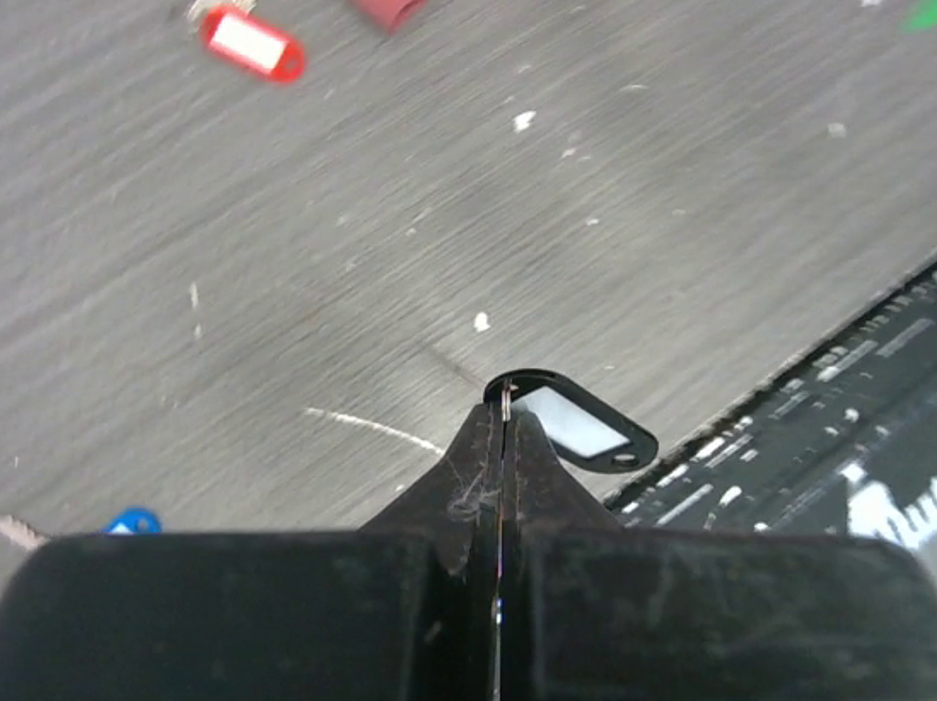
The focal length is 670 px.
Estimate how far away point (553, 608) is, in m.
0.034
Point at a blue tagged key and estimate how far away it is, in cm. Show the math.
Location: (135, 519)
Opposite edges: (113, 521), (159, 521)
Size in the image = 159 - 113 = 46 px
Actual size ≈ 2.0 cm
Distance from the camera = focal length · actual size / size in the image = 670 · 2.0 / 46 = 29.1 cm
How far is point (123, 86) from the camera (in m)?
0.308
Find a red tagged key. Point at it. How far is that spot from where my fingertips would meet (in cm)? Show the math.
Where the fingertips would meet: pixel (499, 420), depth ≈ 14.9 cm
Red tagged key: pixel (232, 34), depth ≈ 31.3 cm
Forward = object depth - fingertip depth = 31.3 - 14.9 = 16.4 cm
Right of the fingertips ≈ -12.8 cm
Down from the fingertips ≈ -16.3 cm
Straight-line distance = √(forward² + right² + down²) = √(16.4² + (-12.8)² + (-16.3)²) = 26.4 cm
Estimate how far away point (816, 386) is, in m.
0.379
